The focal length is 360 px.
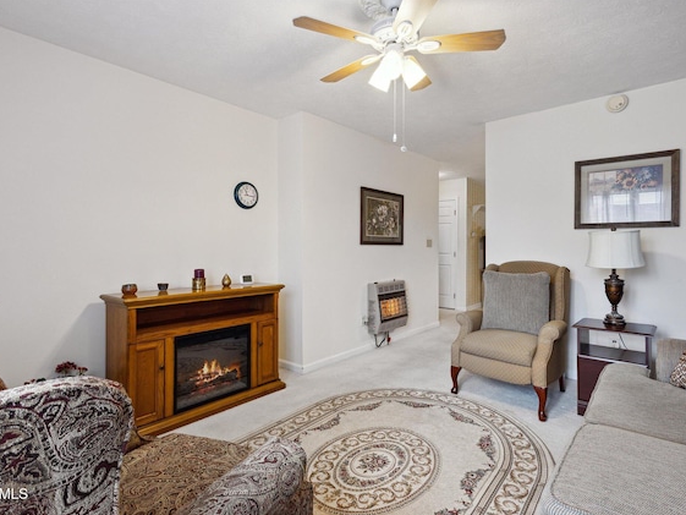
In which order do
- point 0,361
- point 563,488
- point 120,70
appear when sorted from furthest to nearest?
point 120,70
point 0,361
point 563,488

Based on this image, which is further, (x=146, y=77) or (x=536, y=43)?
(x=146, y=77)

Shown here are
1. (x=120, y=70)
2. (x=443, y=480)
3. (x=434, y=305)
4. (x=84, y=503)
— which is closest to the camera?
(x=84, y=503)

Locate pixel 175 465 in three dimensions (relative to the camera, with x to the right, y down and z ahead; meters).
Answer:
(-0.56, 0.70, 1.24)

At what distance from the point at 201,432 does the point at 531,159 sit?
140 inches

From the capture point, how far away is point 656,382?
1.80 meters

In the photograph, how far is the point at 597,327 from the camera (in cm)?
259

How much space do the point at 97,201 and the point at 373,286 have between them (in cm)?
270

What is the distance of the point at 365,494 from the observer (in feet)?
5.68

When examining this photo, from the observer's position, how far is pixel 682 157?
2.70 metres

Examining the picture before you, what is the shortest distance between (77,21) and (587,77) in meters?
3.41

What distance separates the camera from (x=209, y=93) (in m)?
3.09

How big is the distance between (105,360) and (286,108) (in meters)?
2.52

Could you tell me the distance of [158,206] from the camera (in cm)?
286

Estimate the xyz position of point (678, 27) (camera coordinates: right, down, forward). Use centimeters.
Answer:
(195, -133, 205)

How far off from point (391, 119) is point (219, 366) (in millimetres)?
2771

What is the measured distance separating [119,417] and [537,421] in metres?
2.61

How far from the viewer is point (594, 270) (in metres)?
3.07

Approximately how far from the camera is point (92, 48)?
2.42 m

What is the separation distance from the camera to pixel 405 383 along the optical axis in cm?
313

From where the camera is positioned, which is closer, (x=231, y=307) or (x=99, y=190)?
(x=99, y=190)

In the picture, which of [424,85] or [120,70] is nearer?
[424,85]

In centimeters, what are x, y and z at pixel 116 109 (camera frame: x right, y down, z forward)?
(-161, -106, 265)
